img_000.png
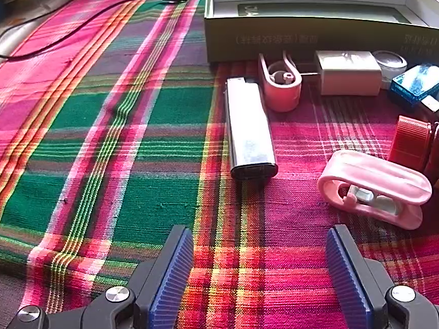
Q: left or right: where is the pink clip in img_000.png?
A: Right.
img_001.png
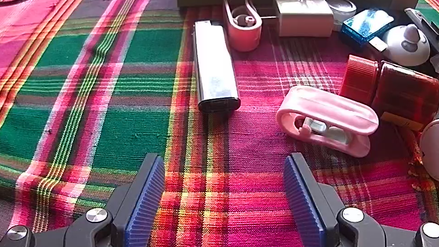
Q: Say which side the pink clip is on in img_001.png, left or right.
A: Right.
